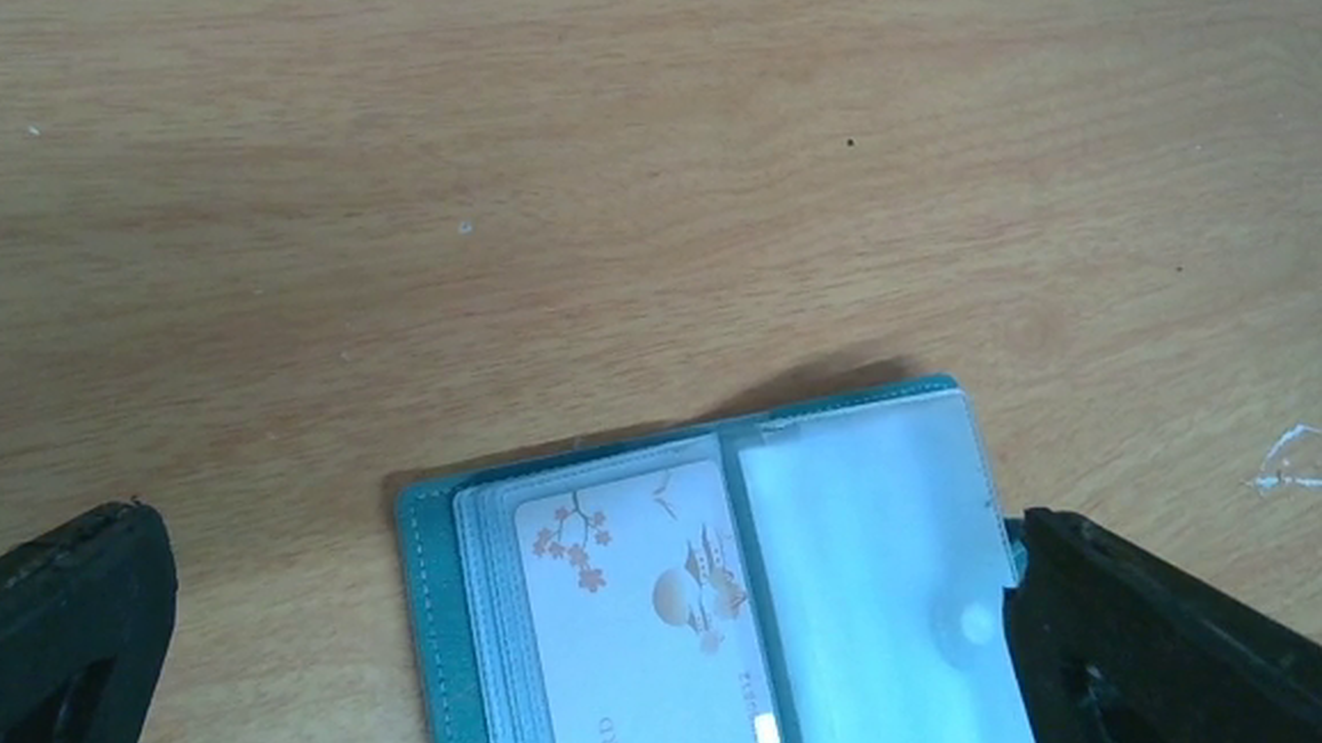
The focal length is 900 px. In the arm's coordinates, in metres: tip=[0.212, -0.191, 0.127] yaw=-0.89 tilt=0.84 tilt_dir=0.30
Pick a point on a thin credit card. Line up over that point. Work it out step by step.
Thin credit card: at (652, 670)
Spot straight below the gripper: (393, 540)
Offset right in the image ≈ 0.059 m
Offset up in the image ≈ -0.027 m
Image right, in the arm's axes = (cos(yaw), sin(yaw)) = (cos(-0.89), sin(-0.89)) = (0.629, -0.777)
Image up, in the arm's axes = (-sin(yaw), cos(yaw)) = (0.777, 0.629)
Move = offset right × image right + offset up × image up = 0.059 × (0.629, -0.777) + (-0.027) × (0.777, 0.629) = (0.016, -0.063) m
Goal = tip + move = (0.212, -0.191) + (0.016, -0.063) = (0.228, -0.254) m
Distance to move = √(0.016² + (-0.063)²) = 0.065 m
Already lined up (within 0.02 m)? 0.065 ≥ 0.02, so no
